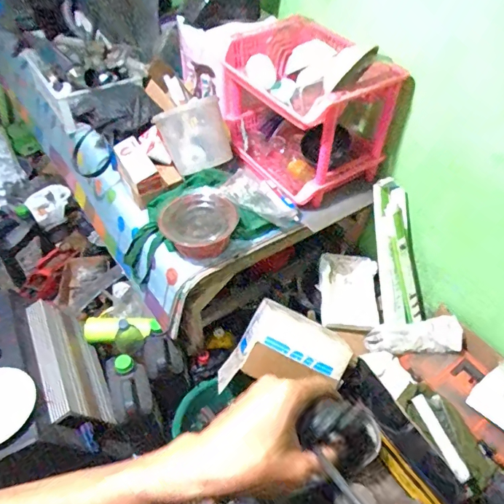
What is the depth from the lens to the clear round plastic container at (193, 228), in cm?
117.4
